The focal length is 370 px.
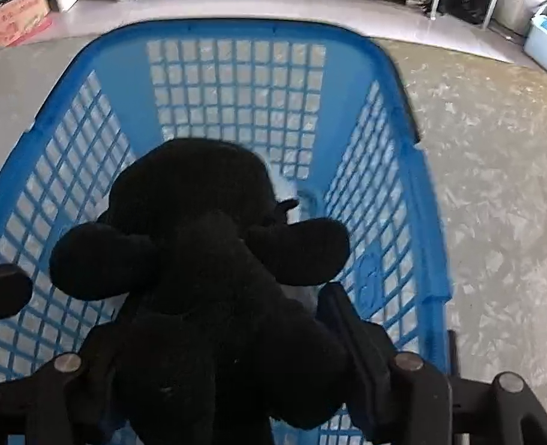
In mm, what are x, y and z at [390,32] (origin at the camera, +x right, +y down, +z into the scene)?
(468, -715, 1229)

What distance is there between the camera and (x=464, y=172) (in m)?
0.310

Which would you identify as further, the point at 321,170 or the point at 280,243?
the point at 321,170

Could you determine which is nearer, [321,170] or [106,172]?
[106,172]

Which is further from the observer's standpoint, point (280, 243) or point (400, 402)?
point (280, 243)

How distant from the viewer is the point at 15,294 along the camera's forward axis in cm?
9.1

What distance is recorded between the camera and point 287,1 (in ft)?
4.318

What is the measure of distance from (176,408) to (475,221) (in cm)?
28.7

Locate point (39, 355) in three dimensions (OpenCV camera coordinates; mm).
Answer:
(-112, 68, 145)

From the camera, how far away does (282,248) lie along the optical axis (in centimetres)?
13.2

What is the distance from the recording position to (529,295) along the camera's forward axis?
0.246 metres

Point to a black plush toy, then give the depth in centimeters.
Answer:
(211,278), 10.6 centimeters

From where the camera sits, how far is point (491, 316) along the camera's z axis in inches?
9.34

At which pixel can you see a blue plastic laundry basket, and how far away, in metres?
[236,51], 0.208 metres

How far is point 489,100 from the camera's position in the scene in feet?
1.226

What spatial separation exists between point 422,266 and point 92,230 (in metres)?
0.111

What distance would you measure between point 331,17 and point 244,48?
1.283 meters

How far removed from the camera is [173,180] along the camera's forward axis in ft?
0.414

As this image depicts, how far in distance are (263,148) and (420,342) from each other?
0.639 ft
